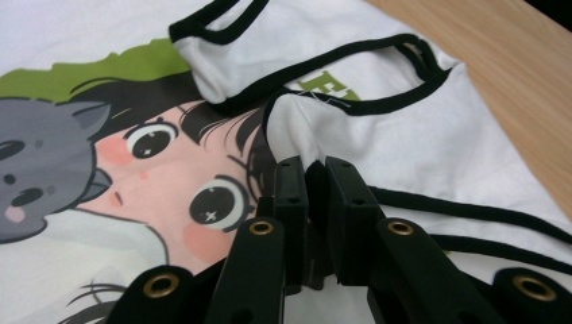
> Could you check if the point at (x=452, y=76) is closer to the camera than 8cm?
No.
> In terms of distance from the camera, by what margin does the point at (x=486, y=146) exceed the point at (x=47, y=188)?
Depth-wise, the point at (x=486, y=146) exceeds the point at (x=47, y=188) by 5.1cm.
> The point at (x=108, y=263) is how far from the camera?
The distance from the camera to the point at (x=108, y=263) is 10.7cm.
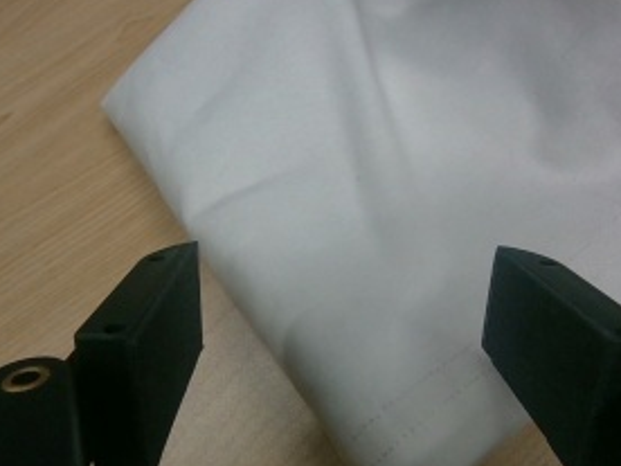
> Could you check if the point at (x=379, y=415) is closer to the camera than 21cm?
Yes.
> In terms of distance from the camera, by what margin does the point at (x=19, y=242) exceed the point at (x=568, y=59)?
Depth-wise, the point at (x=19, y=242) exceeds the point at (x=568, y=59) by 4.1cm.
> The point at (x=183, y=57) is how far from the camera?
The distance from the camera to the point at (x=183, y=57) is 17.7cm.
